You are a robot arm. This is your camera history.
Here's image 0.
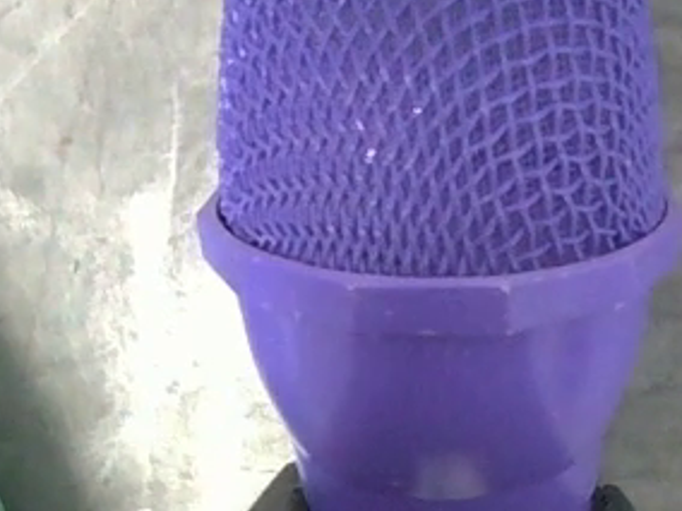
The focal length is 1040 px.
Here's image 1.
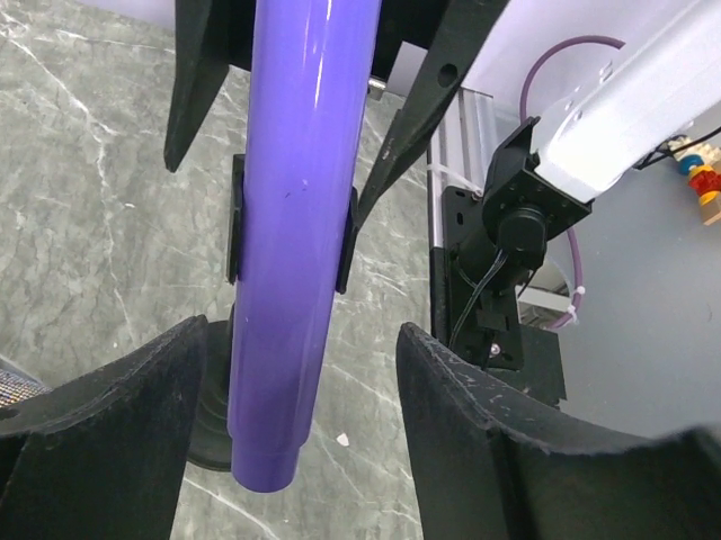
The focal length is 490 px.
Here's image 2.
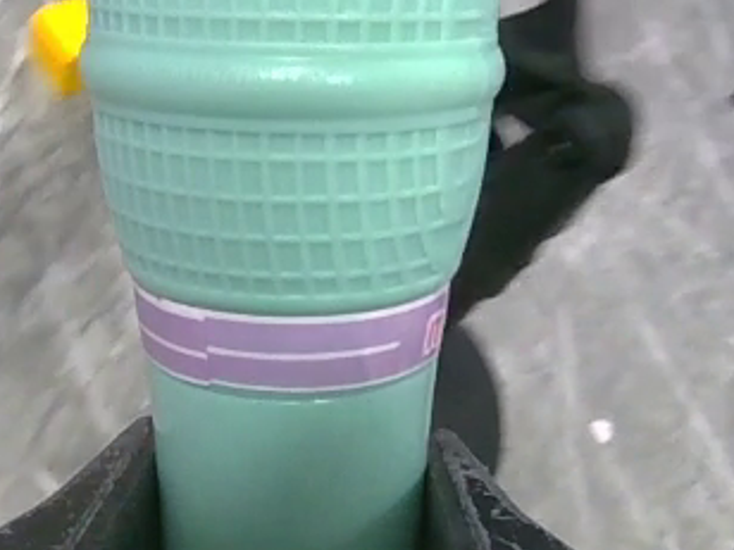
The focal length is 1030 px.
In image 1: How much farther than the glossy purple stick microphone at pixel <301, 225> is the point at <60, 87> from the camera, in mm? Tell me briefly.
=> By about 313 mm.
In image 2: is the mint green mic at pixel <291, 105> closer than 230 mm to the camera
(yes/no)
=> Yes
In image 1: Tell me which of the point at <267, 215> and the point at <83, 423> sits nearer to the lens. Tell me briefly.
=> Pretty sure it's the point at <83, 423>.
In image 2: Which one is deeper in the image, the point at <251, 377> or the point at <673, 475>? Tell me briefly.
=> The point at <673, 475>.
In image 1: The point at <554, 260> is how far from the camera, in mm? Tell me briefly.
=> The point at <554, 260> sits about 531 mm away.
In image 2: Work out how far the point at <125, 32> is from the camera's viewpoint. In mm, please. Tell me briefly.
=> 97 mm or so.
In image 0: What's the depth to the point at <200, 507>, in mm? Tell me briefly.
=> That's 161 mm.
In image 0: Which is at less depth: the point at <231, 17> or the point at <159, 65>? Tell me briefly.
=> the point at <231, 17>
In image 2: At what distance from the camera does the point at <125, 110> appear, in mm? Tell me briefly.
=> 99 mm.
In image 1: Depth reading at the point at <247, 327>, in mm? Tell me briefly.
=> I'd estimate 150 mm.
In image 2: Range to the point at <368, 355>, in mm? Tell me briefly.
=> I'd estimate 108 mm.
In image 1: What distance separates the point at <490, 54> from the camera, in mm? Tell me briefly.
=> Approximately 619 mm.
